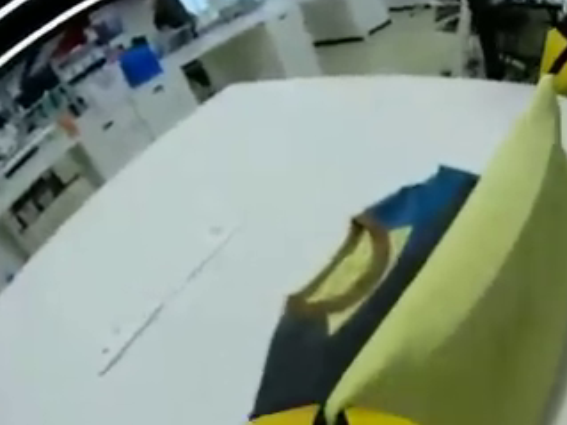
Is the point at column 272, row 191 nearer the camera than the point at column 73, row 393, or is it the reverse?
the point at column 73, row 393
Given the point at column 128, row 388 and the point at column 203, row 191, return the one closer to the camera.
the point at column 128, row 388
The mustard-yellow neckline seen at column 345, row 271 — depth?
36.9cm
How far does the point at column 400, row 45 lie from the point of view of this shot?
319.5cm
